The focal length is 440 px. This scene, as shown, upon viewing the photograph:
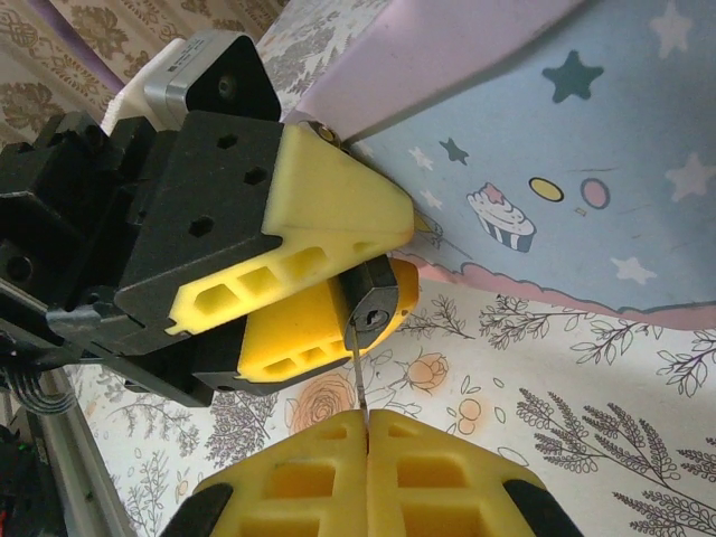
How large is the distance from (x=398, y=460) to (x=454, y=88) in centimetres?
6.3

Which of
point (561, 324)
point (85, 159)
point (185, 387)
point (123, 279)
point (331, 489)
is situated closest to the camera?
point (331, 489)

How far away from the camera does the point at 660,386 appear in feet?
0.439

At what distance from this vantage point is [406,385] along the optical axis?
18.9cm

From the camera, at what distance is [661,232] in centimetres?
6.6

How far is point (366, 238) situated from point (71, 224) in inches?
2.86

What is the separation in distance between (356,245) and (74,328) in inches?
2.74

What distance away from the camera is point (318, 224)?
0.322 ft

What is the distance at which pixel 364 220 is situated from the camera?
4.15 inches

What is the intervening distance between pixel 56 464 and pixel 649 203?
0.431 meters

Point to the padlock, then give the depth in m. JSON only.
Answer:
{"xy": [371, 304], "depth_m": 0.120}

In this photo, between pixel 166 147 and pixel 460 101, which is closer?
pixel 460 101

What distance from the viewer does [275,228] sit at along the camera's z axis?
0.093 metres

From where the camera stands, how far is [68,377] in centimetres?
42.1

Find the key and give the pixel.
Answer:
[360, 386]

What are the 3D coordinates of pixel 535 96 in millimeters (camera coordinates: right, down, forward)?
(25, -25, 63)

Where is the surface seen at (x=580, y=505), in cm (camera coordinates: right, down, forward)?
(6.6, 7.2, 13.0)

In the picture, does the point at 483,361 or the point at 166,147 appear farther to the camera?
the point at 483,361

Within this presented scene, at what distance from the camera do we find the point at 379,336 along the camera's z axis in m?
0.146

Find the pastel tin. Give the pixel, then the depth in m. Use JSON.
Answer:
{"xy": [537, 145], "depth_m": 0.070}
